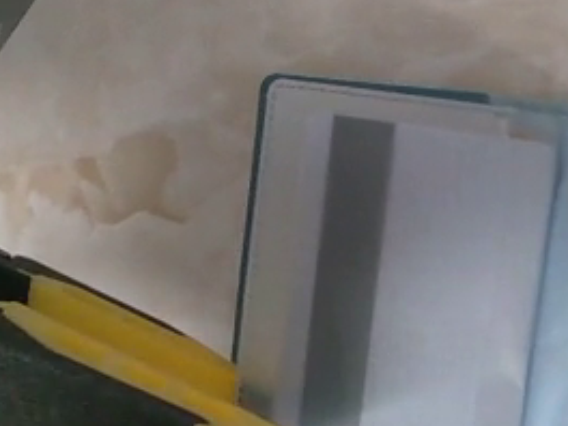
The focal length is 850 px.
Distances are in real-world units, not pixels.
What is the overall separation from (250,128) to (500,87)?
0.069m

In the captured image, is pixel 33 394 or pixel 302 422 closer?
pixel 33 394

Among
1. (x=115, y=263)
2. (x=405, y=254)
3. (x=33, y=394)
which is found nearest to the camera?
(x=33, y=394)

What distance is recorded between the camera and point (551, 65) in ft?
0.592

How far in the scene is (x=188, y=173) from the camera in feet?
0.779

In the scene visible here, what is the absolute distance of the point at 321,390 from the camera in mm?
174

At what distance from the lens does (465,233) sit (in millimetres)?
174

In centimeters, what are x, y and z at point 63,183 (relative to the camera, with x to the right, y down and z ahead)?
(-6.6, -0.9, 26.5)

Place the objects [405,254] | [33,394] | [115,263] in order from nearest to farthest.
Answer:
[33,394], [405,254], [115,263]

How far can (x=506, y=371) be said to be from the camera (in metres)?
0.177

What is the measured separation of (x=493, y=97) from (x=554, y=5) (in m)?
0.024

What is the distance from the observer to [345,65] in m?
0.210

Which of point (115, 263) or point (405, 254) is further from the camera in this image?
point (115, 263)

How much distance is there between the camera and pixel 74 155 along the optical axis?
0.860ft

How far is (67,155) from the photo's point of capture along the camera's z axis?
264 millimetres

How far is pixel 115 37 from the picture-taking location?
0.253 meters

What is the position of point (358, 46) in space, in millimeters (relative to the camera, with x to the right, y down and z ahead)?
(18, -41, 208)

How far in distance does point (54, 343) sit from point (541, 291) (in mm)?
99

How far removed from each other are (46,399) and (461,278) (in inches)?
3.56

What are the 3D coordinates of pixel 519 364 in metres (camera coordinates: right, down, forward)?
(0.050, 0.032, 0.176)

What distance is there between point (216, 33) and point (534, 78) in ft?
0.297

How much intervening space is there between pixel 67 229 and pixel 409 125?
0.431ft
